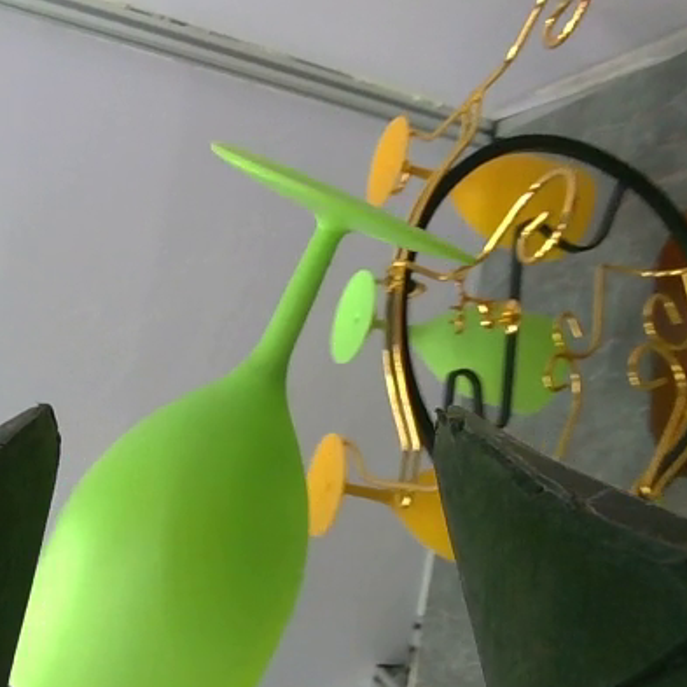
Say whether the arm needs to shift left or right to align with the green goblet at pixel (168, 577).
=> left
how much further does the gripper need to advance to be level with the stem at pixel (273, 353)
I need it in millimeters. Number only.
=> 40
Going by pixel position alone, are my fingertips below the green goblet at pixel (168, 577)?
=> nope
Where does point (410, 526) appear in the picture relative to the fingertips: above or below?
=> below
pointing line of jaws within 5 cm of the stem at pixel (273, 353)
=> yep
